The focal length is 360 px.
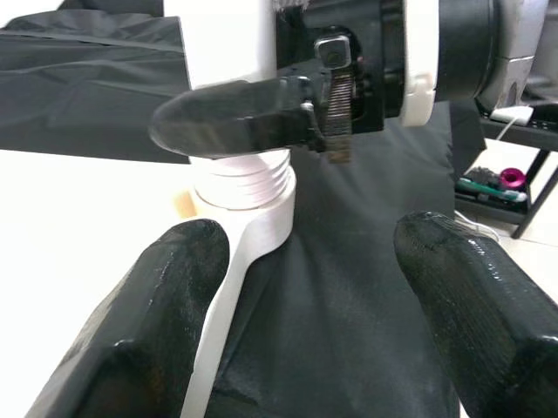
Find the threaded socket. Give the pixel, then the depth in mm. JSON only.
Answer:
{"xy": [242, 178], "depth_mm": 199}

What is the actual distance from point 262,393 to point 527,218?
100.8cm

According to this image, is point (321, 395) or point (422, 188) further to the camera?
point (422, 188)

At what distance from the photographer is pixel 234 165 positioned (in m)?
0.19

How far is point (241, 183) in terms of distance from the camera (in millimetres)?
201

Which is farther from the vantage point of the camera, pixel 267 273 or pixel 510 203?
pixel 510 203

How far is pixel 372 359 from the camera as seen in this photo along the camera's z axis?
0.18 meters

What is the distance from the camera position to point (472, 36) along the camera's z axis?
0.369ft

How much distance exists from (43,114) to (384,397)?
1.284 ft

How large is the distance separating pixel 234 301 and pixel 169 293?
0.14 metres

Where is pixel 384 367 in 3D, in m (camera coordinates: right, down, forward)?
(0.051, 0.081, 0.181)

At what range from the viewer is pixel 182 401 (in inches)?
2.83

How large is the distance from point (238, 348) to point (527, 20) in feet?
0.60

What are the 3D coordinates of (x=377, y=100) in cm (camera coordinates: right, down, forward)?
(3.3, -3.8, 12.5)

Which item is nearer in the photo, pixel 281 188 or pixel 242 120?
pixel 242 120

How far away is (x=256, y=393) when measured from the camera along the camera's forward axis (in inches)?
6.77

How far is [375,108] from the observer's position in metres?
0.13

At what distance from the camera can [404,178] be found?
0.29 m
